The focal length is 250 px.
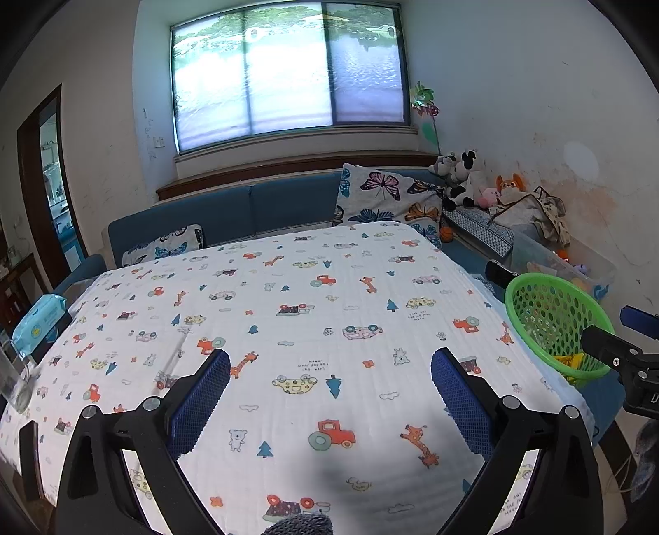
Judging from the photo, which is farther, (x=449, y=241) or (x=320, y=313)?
(x=449, y=241)

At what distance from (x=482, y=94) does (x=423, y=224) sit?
916 mm

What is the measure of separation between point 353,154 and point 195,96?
1.472m

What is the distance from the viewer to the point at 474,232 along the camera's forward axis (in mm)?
1117

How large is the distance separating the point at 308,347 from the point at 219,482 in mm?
204

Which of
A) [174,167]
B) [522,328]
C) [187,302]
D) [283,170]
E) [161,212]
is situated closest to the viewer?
[522,328]

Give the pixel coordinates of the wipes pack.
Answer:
(39, 323)

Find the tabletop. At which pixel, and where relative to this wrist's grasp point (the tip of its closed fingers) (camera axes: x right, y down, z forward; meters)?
(288, 313), offset (-0.061, 0.016, 0.256)

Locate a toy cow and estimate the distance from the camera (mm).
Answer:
(466, 173), 1182 mm

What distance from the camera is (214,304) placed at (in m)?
0.420

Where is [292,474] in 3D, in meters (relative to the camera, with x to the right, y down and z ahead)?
(-0.034, 0.178, 0.180)

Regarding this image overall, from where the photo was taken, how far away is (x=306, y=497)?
0.160 metres

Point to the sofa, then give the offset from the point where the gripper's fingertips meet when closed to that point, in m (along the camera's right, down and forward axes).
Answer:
[231, 212], offset (-0.543, -0.412, 1.176)

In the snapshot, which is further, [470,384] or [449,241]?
[449,241]

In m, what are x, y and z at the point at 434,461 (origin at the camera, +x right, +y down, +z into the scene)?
(0.098, 0.168, 0.176)

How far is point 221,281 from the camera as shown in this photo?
0.486 m

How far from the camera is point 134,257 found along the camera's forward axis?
44.65 inches

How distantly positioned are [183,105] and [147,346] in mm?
2215

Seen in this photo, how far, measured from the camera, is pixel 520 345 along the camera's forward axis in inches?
10.70

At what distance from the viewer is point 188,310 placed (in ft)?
1.347

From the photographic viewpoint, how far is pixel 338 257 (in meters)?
0.536
